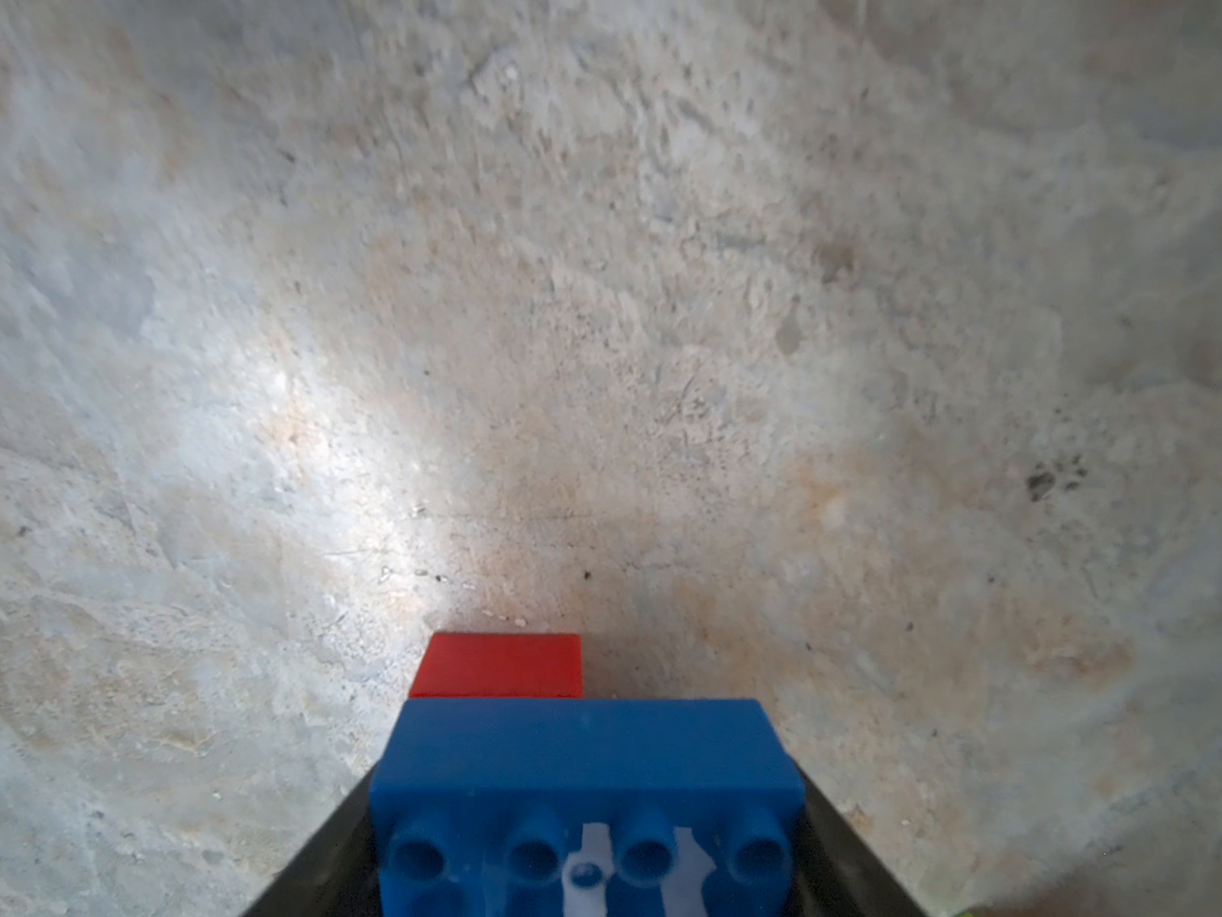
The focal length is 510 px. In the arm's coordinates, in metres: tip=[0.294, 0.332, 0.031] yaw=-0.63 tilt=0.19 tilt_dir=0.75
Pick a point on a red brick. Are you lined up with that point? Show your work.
Red brick: pixel (502, 664)
Going straight down, the gripper lands at: (578, 777)
Gap right in the picture ≈ -0.015 m
Gap up in the picture ≈ 0.014 m
Picture right, in the arm's axes = (cos(yaw), sin(yaw)) = (cos(-0.63), sin(-0.63)) = (0.808, -0.589)
Picture up, in the arm's axes = (-sin(yaw), cos(yaw)) = (0.589, 0.808)
Move = gap right · picture right + gap up · picture up = -0.015 · (0.808, -0.589) + 0.014 · (0.589, 0.808) = (-0.004, 0.020) m
New position = tip + move = (0.294, 0.332) + (-0.004, 0.020) = (0.290, 0.352) m
Length of the move = √((-0.004)² + 0.020²) = 0.02040 m
Lined up (within 0.02 m)? 0.02040 ≥ 0.02, so no
